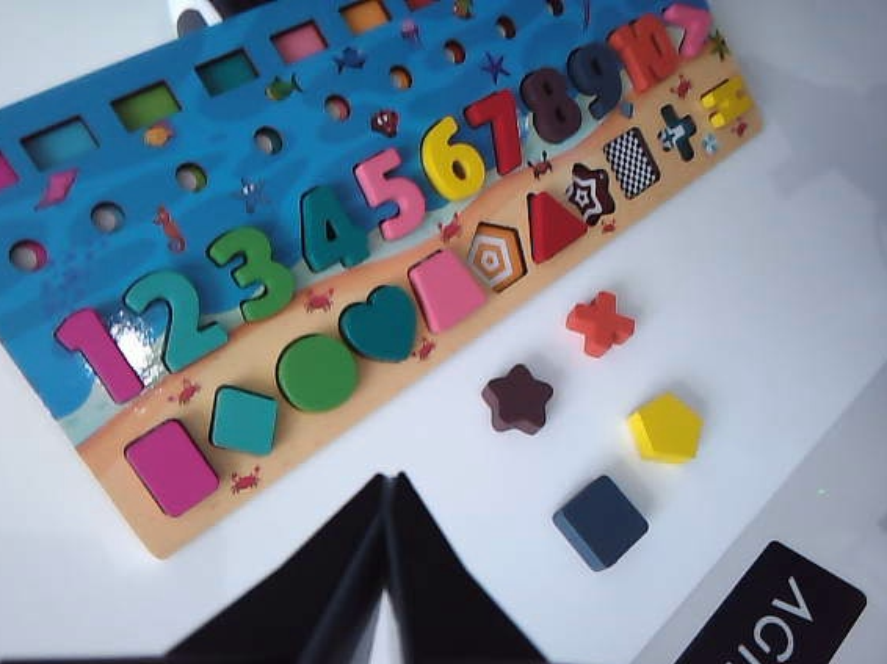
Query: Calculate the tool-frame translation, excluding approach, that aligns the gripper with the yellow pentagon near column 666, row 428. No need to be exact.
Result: Move the gripper 12 cm to the right and 11 cm down.
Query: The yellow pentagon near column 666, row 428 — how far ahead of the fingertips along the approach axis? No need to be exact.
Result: 20 cm.
